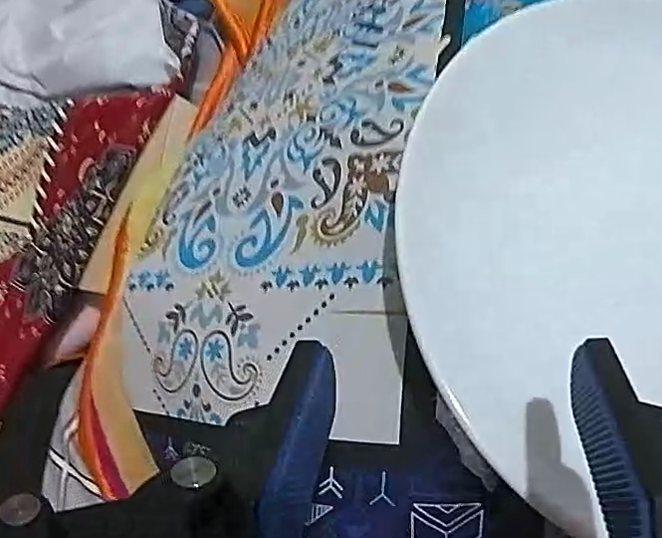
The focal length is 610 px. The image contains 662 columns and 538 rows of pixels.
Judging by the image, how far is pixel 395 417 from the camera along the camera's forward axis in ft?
0.51

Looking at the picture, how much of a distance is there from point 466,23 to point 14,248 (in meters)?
0.30

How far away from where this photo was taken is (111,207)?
30.7cm

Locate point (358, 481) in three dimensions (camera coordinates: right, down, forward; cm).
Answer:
(0.5, 5.5, 15.3)

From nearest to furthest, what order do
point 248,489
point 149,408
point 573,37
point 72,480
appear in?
point 248,489, point 573,37, point 149,408, point 72,480

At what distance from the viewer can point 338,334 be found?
0.17m

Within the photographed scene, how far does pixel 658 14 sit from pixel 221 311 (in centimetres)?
17.7

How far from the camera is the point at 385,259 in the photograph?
0.17 meters

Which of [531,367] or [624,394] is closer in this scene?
[624,394]

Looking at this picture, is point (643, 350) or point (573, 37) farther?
point (573, 37)

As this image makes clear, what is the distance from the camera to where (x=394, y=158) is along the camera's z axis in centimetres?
18.6

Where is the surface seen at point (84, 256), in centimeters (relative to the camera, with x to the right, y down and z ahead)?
(-13.4, -0.4, 31.1)

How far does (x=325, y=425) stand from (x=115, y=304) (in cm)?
14.7

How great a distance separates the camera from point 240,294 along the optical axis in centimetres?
19.2

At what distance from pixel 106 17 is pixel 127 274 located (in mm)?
305

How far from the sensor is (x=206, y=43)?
36.6cm

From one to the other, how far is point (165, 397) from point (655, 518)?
163 mm

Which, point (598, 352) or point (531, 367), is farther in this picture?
point (531, 367)

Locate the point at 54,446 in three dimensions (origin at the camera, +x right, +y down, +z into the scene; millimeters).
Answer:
(-143, 91, 279)

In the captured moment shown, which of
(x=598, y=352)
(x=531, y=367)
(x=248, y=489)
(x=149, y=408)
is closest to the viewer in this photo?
(x=248, y=489)

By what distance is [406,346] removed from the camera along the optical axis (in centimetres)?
16.0

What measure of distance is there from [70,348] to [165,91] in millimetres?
147

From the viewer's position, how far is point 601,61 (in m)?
0.17
